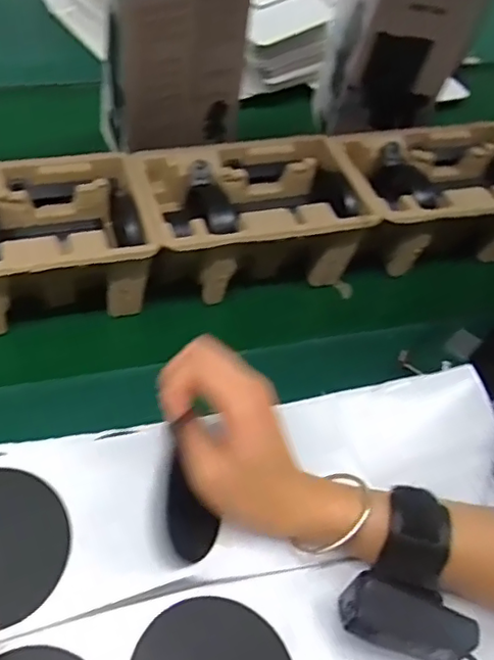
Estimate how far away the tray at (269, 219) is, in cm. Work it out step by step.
Endpoints: (147, 216), (380, 218)
Real size ≈ 25.0 cm
Apparent size = √((380 - 147)² + (218 - 216)²) = 233 px
Focal length ≈ 600 px
Depth = focal length · real size / apparent size = 600 · 25.0 / 233 = 64.4 cm
